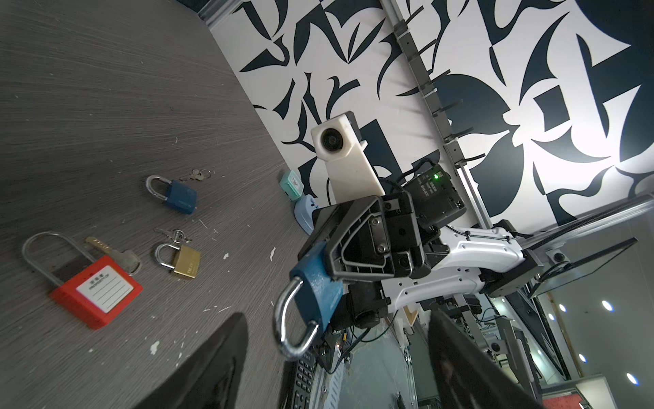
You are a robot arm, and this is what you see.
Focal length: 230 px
Reading this image like a line of English text, which would you reach first, the single key at (113, 251) or the held blue padlock at (315, 286)?
[a] the single key
[b] the held blue padlock
=> [a]
If the camera image is displayed rotated a half-turn, which side, right or left, would the held blue padlock at (315, 286) be on relative to the single key at (113, 251)?
[a] right
[b] left
=> [b]
